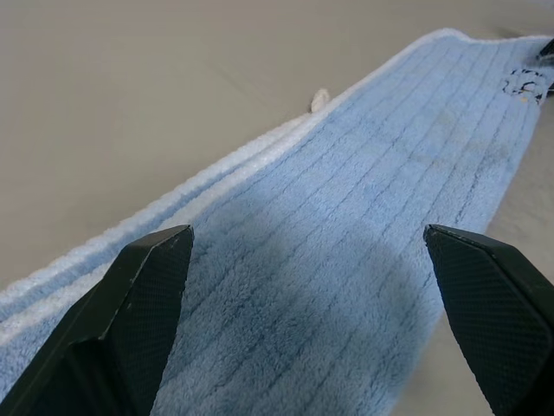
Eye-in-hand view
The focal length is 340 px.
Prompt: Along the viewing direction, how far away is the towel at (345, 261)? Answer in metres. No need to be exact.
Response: The towel at (345, 261) sits about 0.14 metres away.

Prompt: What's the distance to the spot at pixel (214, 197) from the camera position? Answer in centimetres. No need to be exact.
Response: Maybe 15 centimetres.

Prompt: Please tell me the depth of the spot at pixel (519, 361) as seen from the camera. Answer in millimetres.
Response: The depth is 63 millimetres.

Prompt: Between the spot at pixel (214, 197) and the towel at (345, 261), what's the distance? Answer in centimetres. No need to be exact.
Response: My estimate is 6 centimetres.

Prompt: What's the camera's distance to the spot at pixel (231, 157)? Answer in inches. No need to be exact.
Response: It's about 7 inches away.

